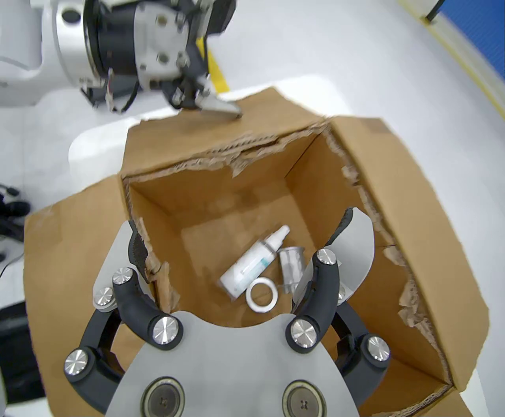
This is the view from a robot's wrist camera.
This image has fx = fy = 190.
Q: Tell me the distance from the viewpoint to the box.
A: 25.5 cm or so.
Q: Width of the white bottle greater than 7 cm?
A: No.
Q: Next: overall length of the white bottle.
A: close to 13.6 cm
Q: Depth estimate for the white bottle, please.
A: Roughly 28.4 cm.
